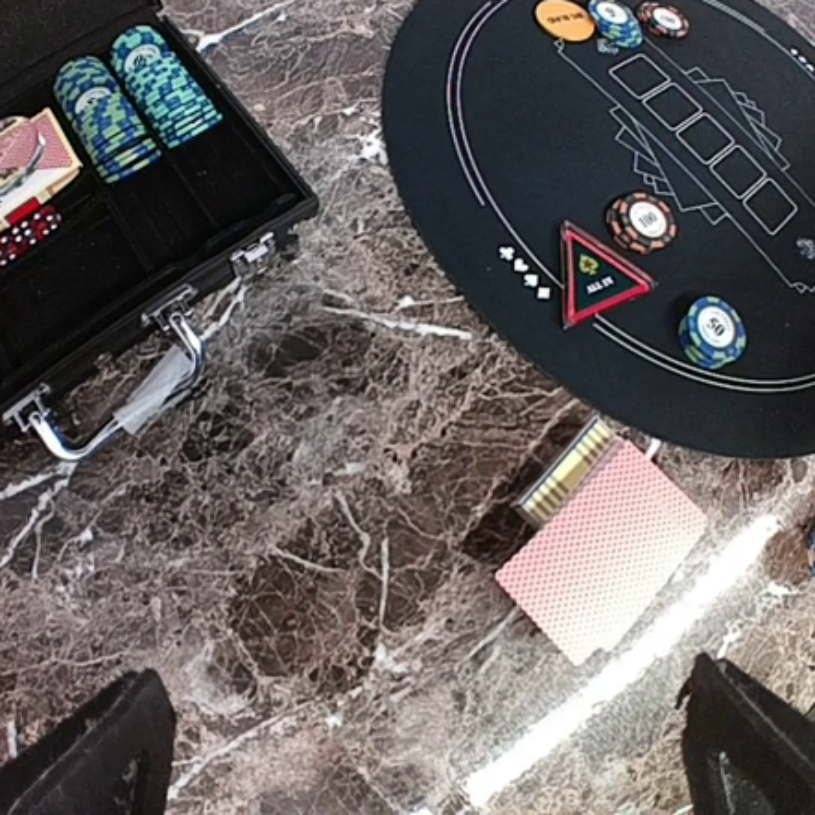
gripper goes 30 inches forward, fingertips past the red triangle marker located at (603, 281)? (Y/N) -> Y
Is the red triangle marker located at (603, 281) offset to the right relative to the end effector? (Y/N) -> Y
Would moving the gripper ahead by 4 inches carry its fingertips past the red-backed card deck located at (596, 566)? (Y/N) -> N
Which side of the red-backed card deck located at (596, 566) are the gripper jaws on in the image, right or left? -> Left
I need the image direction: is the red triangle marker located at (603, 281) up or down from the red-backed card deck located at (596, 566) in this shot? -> Up
